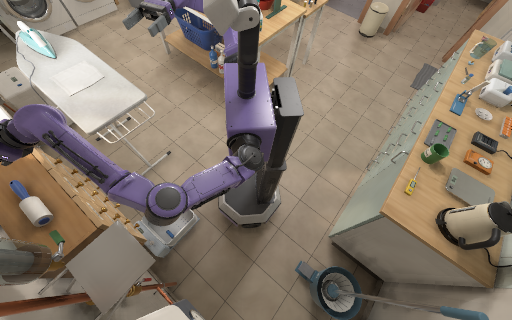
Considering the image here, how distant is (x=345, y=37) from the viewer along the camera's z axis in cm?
318.1

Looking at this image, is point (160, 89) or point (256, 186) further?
point (160, 89)

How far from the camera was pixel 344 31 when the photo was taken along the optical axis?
325.5 cm

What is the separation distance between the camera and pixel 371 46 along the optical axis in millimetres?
3118

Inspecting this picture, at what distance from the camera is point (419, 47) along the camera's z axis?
10.438 ft

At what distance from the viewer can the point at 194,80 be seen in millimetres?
2559

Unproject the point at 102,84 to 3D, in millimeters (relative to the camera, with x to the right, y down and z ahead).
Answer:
(-922, -453, 1274)

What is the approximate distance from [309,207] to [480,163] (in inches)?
44.53

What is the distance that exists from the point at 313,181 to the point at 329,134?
0.609 meters

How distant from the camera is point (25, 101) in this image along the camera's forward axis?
1745mm

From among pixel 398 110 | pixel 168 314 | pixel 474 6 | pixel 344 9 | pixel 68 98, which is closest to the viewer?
pixel 168 314

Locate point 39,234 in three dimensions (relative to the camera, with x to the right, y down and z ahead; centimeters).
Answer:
(-74.0, 25.4, 72.5)

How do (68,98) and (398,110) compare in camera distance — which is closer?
(68,98)

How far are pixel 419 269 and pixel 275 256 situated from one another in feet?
3.043

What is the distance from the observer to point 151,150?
2074mm

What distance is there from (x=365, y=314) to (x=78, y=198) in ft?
6.180

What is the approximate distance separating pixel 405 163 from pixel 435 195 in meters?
0.207

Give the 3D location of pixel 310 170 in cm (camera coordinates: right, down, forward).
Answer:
(53.5, 10.3, 208.1)

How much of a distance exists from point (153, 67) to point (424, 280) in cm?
321.0

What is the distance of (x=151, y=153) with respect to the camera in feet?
6.753

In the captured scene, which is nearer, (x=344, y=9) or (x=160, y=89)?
(x=160, y=89)

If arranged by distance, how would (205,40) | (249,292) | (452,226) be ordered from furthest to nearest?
1. (205,40)
2. (249,292)
3. (452,226)

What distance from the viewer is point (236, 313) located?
4.934 feet
